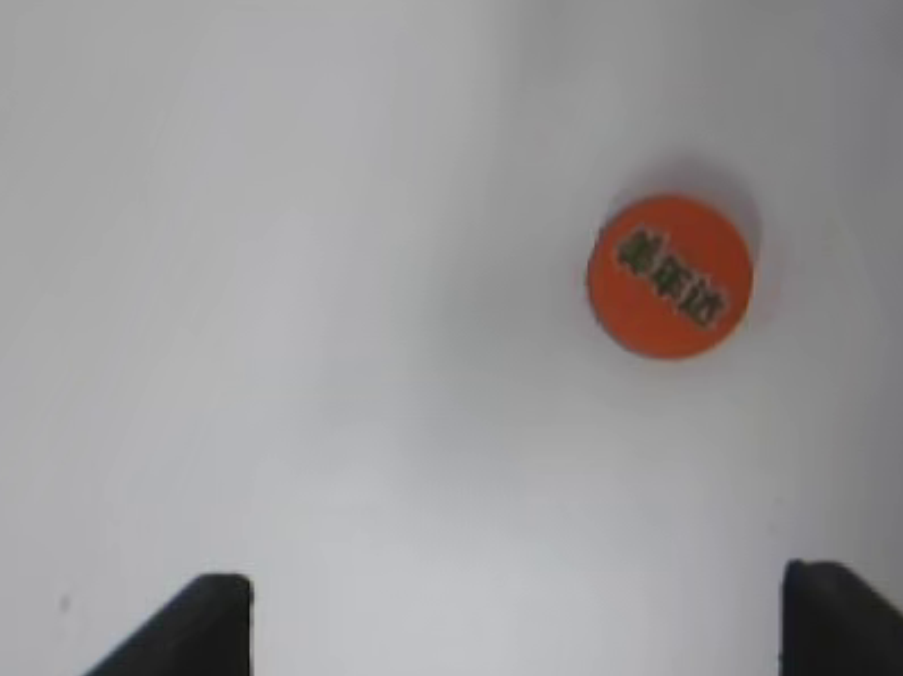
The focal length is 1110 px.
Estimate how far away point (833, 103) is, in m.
0.19
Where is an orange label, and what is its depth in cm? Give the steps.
Location: (670, 273)
Edge pixels: (612, 335), (728, 220)
Size in the image = sqrt((728 - 612)^2 + (335 - 220)^2) = 163 px
Physical size ≈ 2.6 cm
Distance = focal length * physical size / size in the image = 1110 * 2.6 / 163 = 17.7 cm
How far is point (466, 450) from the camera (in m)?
0.21
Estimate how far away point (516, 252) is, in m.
0.20
